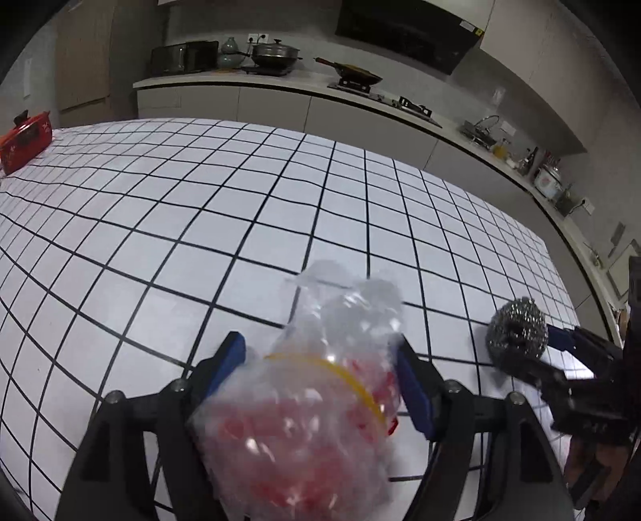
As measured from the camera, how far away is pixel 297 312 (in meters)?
0.14

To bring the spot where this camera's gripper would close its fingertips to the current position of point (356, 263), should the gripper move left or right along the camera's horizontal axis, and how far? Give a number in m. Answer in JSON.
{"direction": "right", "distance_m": 0.033}

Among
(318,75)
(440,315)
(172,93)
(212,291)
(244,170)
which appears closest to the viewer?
(212,291)

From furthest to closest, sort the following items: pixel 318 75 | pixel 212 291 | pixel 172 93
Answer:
pixel 318 75, pixel 172 93, pixel 212 291

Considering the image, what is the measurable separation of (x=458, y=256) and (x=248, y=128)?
32.9 cm

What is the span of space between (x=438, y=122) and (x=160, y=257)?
1.77 meters

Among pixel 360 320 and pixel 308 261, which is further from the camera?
pixel 308 261

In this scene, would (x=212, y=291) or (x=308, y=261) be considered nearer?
(x=212, y=291)

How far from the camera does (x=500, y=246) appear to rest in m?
0.27

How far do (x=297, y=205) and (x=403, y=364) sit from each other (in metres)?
0.16

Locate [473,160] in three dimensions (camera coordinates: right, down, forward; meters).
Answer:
(1.010, -0.711, 1.182)

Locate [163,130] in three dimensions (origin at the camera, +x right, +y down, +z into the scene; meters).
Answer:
(-0.230, -0.220, 0.277)

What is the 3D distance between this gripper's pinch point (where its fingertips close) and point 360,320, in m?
0.03

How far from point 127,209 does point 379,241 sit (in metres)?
0.23

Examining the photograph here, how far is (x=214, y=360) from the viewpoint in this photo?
8.6 centimetres

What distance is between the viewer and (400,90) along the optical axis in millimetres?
1370

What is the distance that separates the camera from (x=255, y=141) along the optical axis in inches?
11.23

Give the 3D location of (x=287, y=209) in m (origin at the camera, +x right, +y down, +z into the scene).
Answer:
(-0.021, -0.055, 0.204)

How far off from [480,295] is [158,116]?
6.362ft

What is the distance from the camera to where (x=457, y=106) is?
4.370 feet

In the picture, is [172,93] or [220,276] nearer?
[220,276]

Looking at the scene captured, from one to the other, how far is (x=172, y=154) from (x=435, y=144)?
4.741 ft

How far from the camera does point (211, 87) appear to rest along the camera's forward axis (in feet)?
3.50

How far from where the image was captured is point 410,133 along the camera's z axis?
117.0cm

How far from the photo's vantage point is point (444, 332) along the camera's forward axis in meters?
0.16

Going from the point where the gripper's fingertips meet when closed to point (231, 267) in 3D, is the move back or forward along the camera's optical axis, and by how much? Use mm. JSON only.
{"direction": "forward", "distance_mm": 23}

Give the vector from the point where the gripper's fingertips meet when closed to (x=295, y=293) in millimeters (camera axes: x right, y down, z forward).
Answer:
(-11, -22, 21)
